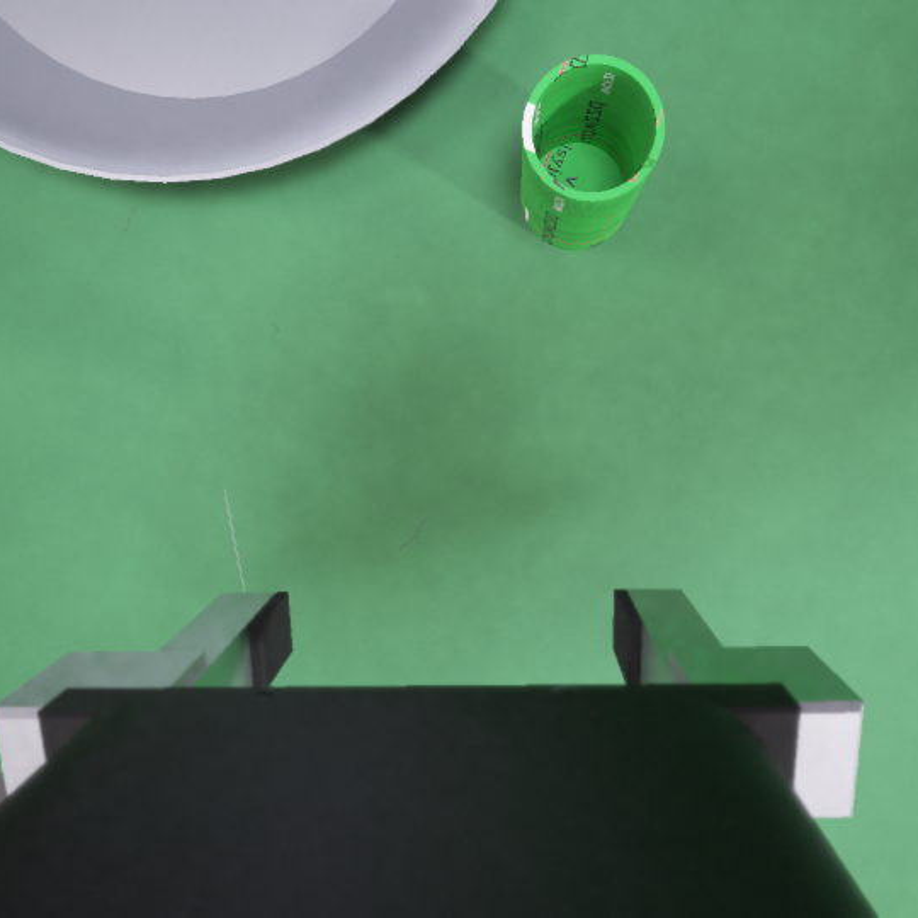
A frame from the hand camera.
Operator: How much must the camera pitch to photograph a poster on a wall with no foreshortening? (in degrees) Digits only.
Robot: 84
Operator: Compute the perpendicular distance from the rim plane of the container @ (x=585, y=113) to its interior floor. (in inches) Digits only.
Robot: 1.7
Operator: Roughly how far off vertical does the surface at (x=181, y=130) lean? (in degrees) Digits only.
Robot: 68
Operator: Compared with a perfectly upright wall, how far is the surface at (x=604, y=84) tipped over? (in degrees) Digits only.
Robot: 0
